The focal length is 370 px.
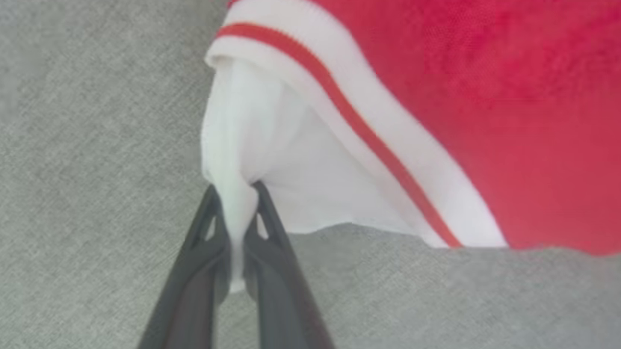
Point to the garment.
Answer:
(526, 72)

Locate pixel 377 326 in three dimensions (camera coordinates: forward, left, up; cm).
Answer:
(16.4, -2.8, -6.6)

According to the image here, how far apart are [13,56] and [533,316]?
0.244 m

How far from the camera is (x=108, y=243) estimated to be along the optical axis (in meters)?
0.146

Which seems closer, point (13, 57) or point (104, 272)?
point (13, 57)

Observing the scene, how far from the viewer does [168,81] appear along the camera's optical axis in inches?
5.16

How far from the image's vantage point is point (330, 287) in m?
0.156

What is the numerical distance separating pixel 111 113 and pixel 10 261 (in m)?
0.088

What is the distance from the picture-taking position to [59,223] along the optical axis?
143 millimetres

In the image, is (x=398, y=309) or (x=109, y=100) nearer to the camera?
(x=109, y=100)

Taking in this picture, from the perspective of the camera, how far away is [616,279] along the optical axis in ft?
0.556

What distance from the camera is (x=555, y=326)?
174 mm

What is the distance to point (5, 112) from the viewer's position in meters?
0.131

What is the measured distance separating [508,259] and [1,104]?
218 mm

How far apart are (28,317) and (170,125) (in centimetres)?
12.0

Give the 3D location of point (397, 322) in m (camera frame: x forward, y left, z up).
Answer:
(0.164, -0.037, -0.064)

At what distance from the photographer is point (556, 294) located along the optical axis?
0.168 metres
